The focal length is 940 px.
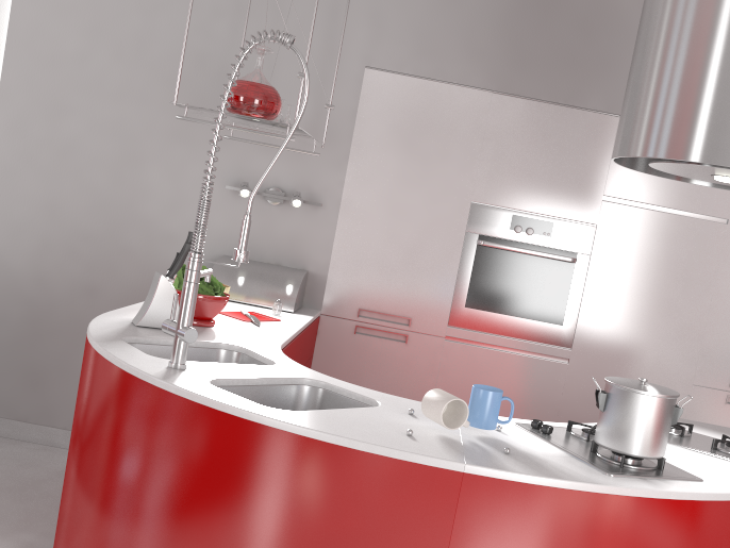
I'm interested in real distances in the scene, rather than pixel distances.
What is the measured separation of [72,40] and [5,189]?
76 centimetres

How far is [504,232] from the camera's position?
4.40 m

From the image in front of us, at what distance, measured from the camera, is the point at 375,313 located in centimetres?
447

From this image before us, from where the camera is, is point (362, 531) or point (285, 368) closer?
point (362, 531)

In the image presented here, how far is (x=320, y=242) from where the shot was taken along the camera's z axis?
4.46 m

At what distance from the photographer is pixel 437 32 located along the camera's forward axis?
4372mm

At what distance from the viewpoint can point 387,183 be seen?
4.43m

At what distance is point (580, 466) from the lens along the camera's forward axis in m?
2.22

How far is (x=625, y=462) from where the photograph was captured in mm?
2295

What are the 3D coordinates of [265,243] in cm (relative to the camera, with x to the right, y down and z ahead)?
(-47, -14, 448)

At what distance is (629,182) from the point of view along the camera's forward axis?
4.36 metres

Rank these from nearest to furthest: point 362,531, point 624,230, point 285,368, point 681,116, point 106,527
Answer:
point 362,531 < point 681,116 < point 106,527 < point 285,368 < point 624,230

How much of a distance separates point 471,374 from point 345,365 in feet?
1.98

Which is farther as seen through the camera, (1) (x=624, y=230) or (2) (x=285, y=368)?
(1) (x=624, y=230)

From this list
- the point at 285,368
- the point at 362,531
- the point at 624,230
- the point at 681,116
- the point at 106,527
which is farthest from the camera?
the point at 624,230

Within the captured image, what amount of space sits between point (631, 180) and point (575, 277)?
52 cm

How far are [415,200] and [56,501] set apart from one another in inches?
79.7

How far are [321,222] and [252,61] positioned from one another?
81 cm

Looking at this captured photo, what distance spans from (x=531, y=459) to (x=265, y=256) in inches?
97.9

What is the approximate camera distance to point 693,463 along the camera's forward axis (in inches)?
98.0

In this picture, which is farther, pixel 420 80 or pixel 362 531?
pixel 420 80

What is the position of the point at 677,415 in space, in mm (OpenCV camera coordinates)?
(779, 353, 2301)

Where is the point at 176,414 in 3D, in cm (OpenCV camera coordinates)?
(-46, 34, 232)
